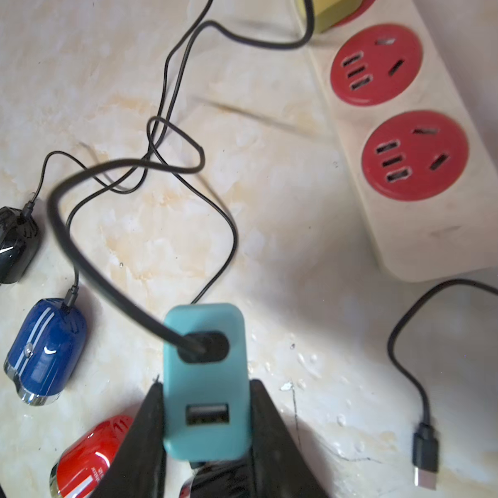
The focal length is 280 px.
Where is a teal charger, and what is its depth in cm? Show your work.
Pixel: (206, 389)
Edges: (163, 383), (248, 382)
Span in the image = √((248 − 163)² + (383 − 382)²) = 85 px
Actual span ≈ 2.6 cm
Depth = focal length × actual span / span in the image = 280 × 2.6 / 85 = 8.6 cm
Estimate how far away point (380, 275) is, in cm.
14.4
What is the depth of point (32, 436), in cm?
24.7
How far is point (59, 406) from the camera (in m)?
0.24
